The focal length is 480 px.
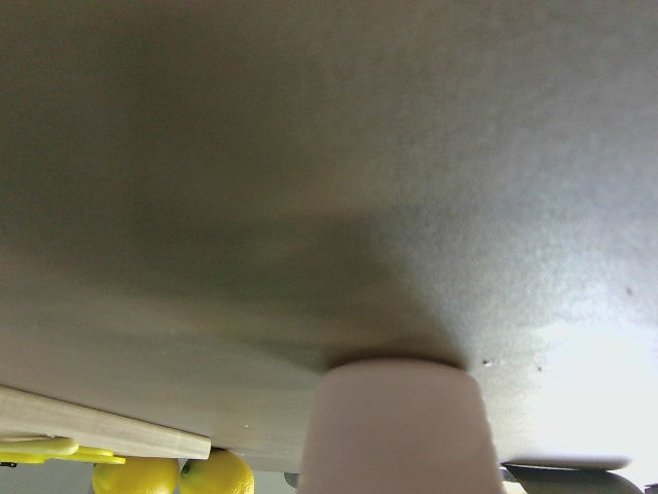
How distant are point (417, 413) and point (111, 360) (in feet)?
0.38

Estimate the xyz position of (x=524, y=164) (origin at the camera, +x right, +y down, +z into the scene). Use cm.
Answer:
(2.7, -1.1, 6.5)

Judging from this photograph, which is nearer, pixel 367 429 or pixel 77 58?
pixel 77 58

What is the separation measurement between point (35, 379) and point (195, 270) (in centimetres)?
17.2

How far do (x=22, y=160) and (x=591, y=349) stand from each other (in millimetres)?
142

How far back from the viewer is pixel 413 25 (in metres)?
0.05

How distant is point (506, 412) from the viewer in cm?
22.7

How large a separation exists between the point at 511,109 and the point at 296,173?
0.099 feet

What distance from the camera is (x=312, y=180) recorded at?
0.07 m

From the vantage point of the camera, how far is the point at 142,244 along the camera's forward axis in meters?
0.09

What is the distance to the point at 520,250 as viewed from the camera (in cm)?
8.6

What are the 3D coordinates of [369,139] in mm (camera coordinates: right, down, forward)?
(5, -14, 62)

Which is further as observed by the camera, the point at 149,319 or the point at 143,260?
the point at 149,319

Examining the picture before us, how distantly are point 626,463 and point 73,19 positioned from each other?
49.9 centimetres

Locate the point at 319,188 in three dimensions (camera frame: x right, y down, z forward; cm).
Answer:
(-0.2, -0.9, 7.3)

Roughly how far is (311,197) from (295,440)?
1.186 ft

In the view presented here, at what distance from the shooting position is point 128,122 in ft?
0.20

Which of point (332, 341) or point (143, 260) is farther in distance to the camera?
point (332, 341)

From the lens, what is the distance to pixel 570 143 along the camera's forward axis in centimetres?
6.1

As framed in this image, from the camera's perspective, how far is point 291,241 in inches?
3.47

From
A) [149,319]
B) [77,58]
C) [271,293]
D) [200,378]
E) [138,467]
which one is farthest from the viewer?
[138,467]

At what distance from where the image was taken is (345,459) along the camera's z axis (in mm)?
131

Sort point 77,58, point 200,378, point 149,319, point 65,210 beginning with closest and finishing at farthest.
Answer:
point 77,58 < point 65,210 < point 149,319 < point 200,378
